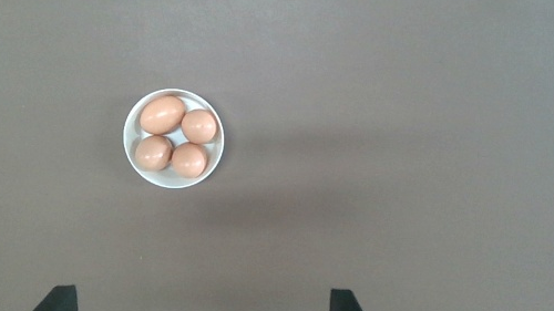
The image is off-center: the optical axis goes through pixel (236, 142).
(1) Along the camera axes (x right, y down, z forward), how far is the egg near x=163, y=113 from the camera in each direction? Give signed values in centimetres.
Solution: (-8.6, -3.4, 50.7)
